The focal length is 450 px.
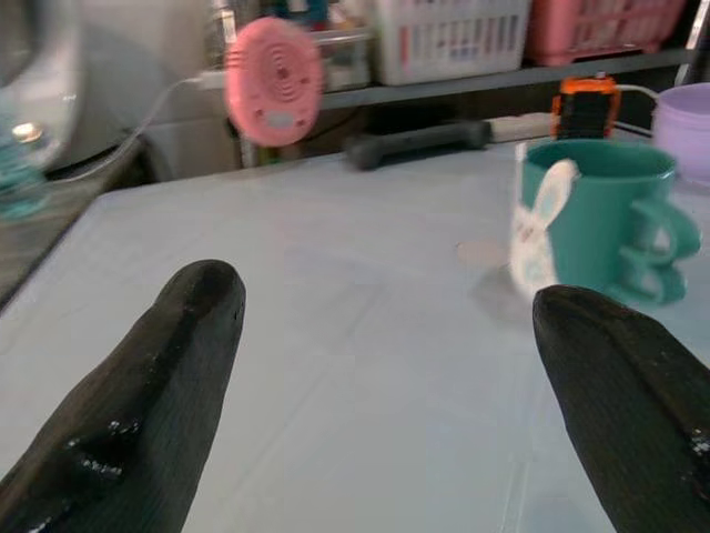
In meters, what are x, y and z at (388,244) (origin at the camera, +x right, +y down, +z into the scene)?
(0.027, -0.017, 0.393)

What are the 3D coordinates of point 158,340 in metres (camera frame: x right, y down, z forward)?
(-0.030, 0.012, 0.068)

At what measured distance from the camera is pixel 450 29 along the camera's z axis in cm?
61.9

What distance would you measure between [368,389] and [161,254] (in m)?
0.275

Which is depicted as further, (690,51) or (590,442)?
(690,51)

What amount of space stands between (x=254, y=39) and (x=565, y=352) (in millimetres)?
553

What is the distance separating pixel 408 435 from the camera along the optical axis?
0.213 meters

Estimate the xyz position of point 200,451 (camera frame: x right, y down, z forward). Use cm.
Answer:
(-2.7, 3.2, 7.6)

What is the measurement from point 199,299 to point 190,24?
978 millimetres

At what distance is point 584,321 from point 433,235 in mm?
322

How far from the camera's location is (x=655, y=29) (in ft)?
2.288

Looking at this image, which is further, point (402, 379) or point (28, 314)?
point (28, 314)

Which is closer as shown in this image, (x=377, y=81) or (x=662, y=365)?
(x=662, y=365)

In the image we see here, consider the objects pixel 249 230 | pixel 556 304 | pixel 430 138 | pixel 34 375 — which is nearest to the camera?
pixel 556 304

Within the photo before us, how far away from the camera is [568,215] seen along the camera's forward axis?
242 millimetres

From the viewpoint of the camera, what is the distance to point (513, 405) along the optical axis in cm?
22.3

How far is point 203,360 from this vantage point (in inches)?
2.99

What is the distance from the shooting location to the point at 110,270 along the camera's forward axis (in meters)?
0.405

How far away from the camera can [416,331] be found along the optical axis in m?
0.284

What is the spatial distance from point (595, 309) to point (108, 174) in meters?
0.752

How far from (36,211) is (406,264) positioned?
0.484 metres

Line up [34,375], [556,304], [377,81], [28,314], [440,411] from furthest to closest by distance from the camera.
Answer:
[377,81] > [28,314] > [34,375] > [440,411] > [556,304]

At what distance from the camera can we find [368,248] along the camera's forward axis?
39.3 centimetres
